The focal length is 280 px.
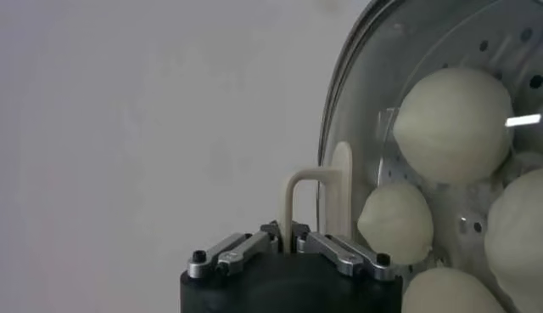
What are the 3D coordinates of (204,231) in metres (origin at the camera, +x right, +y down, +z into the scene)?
(-0.121, 0.130, 0.489)

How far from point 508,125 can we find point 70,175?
0.577 m

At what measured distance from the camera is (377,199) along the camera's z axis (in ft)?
0.885

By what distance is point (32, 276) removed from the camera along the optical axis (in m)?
0.473

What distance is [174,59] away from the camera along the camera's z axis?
473 millimetres

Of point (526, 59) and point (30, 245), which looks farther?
point (30, 245)

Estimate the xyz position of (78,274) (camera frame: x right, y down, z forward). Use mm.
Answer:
(-336, 201, 477)

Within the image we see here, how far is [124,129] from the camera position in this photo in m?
0.473

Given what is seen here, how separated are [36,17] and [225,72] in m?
0.320

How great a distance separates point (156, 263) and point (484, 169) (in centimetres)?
49.1

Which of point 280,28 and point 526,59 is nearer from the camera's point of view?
point 526,59

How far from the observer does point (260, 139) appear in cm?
49.0

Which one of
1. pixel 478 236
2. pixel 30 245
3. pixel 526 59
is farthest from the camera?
pixel 30 245

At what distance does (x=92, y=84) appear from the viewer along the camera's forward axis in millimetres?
468

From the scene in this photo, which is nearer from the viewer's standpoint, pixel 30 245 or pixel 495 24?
pixel 495 24

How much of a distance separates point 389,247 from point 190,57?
0.417 m

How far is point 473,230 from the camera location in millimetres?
198

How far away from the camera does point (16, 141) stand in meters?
0.462

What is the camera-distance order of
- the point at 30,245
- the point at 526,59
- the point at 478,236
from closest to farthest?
the point at 526,59, the point at 478,236, the point at 30,245

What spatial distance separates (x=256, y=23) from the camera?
1.589 ft

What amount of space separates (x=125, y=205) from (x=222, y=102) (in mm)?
243

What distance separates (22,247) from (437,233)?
0.618m

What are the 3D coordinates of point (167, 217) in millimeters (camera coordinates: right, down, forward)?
(-183, 104, 484)
